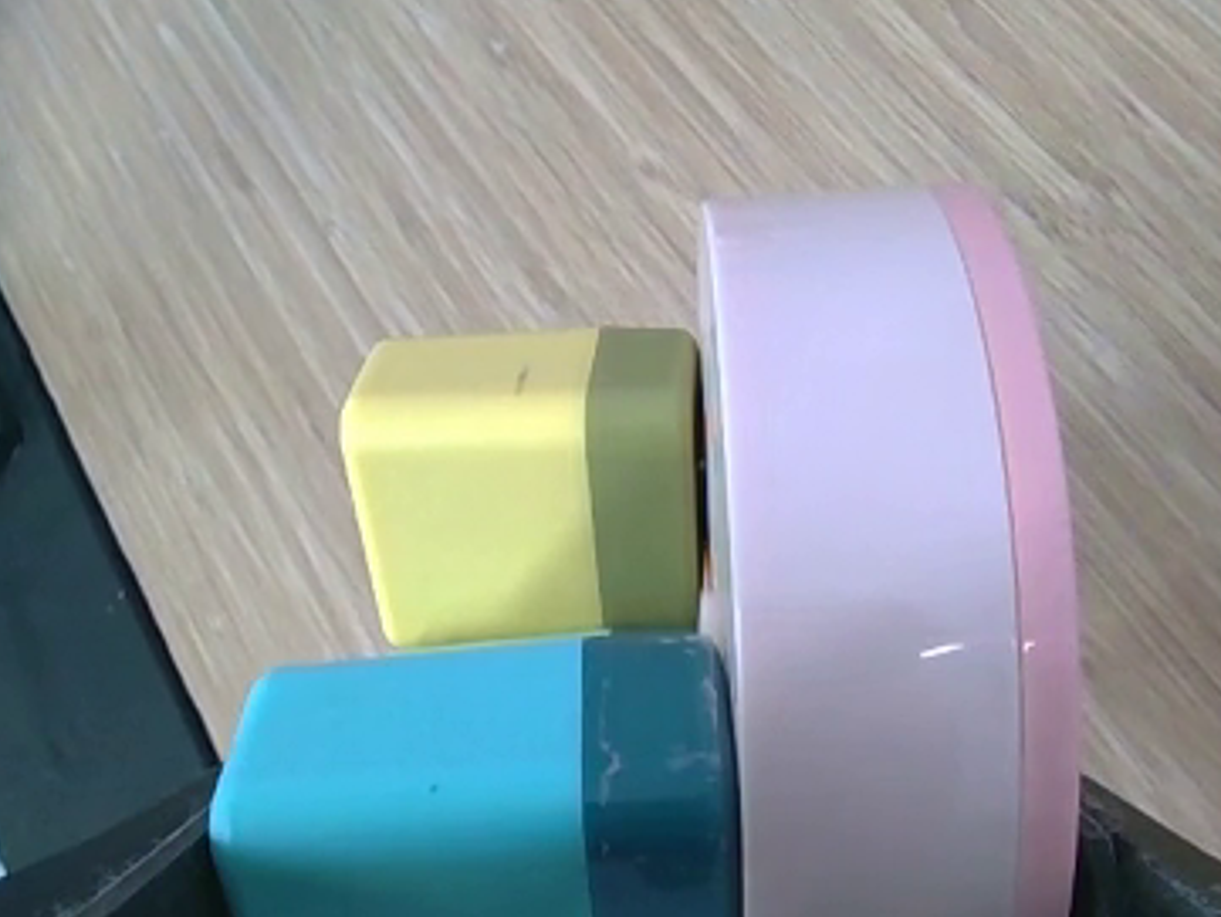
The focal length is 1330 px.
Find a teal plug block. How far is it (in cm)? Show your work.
Pixel: (478, 844)
Opposite edges: (223, 880), (737, 858)
Size in the image = sqrt((737 - 223)**2 + (880 - 858)**2) = 514 px
True size ~ 4.4 cm
Distance from the camera = focal length * true size / size in the image = 1330 * 4.4 / 514 = 11.4 cm
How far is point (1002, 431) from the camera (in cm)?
10.8
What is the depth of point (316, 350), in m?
0.390
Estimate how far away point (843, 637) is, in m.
0.105
